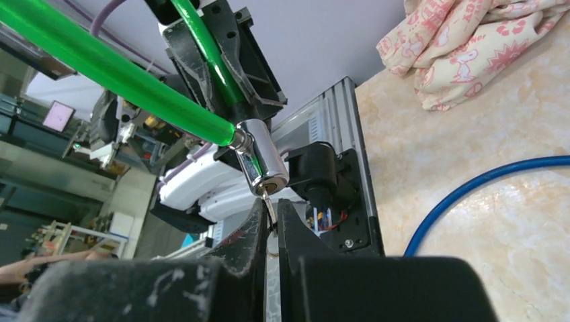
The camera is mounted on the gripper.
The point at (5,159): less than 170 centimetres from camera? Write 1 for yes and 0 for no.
0

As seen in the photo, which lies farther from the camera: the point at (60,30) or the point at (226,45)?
the point at (226,45)

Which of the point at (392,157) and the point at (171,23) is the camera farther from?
the point at (392,157)

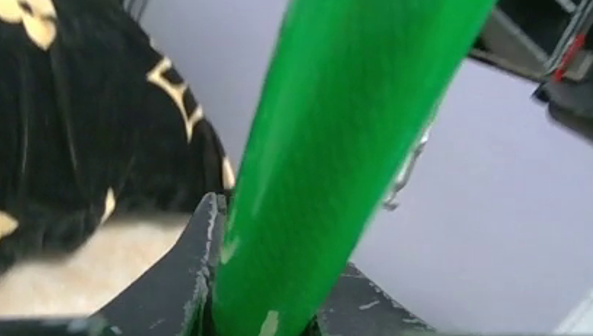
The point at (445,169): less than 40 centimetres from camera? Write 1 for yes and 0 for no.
0

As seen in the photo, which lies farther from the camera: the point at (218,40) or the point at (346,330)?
the point at (218,40)

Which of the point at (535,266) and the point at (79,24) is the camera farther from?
the point at (535,266)

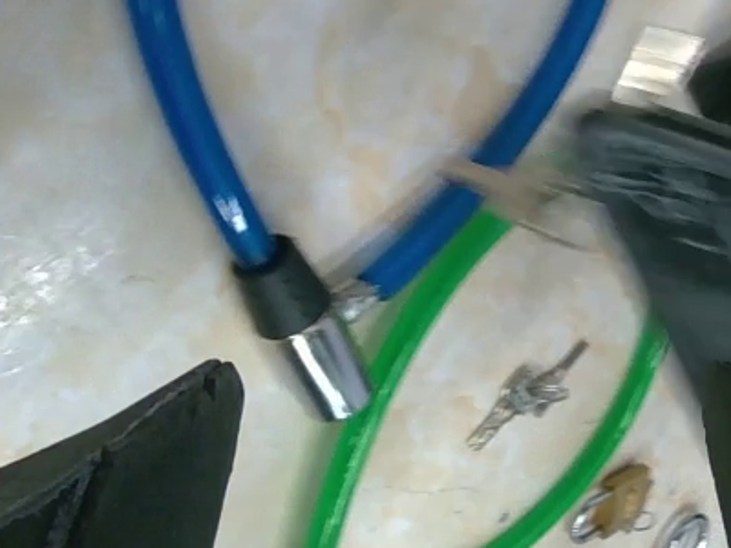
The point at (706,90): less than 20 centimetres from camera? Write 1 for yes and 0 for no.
0

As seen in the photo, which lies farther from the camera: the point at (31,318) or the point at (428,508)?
the point at (428,508)

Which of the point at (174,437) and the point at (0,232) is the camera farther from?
the point at (0,232)

